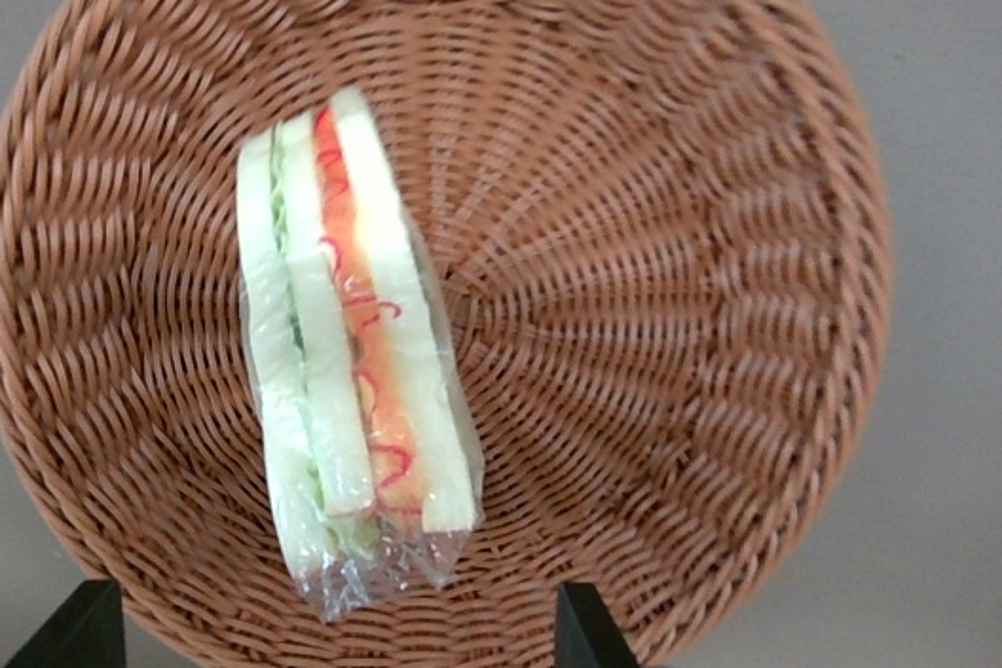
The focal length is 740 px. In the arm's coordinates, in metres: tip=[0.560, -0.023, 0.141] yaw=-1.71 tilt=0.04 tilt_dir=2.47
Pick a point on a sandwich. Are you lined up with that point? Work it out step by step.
Sandwich: pixel (350, 361)
Spot straight below the gripper: (349, 567)
Offset right in the image ≈ 0.000 m
Offset up in the image ≈ 0.044 m
Image right, in the arm's axes = (cos(yaw), sin(yaw)) = (cos(-1.71), sin(-1.71)) = (-0.139, -0.990)
Image up, in the arm's axes = (-sin(yaw), cos(yaw)) = (0.990, -0.139)
Move = offset right · image right + offset up · image up = 0.000 · (-0.139, -0.990) + 0.044 · (0.990, -0.139) = (0.044, -0.006) m
Goal = tip + move = (0.560, -0.023) + (0.044, -0.006) = (0.604, -0.029) m
Length of the move = √(0.044² + (-0.006)²) = 0.044 m
Lined up (within 0.02 m)? 0.044 ≥ 0.02, so no
